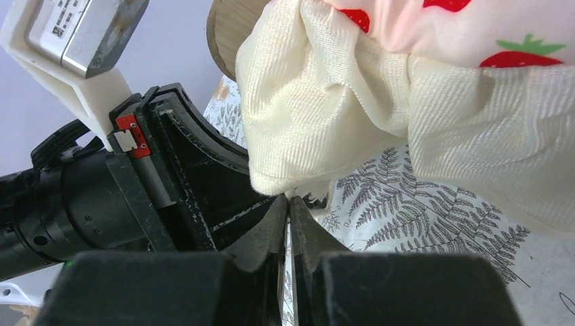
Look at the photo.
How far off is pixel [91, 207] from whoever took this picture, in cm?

14.6 centimeters

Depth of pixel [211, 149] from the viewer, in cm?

15.2 centimeters

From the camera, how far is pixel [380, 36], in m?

0.087 meters

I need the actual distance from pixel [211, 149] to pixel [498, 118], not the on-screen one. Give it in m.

0.122 meters

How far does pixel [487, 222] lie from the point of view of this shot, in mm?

168 millimeters

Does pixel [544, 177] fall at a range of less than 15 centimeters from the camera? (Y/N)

Y

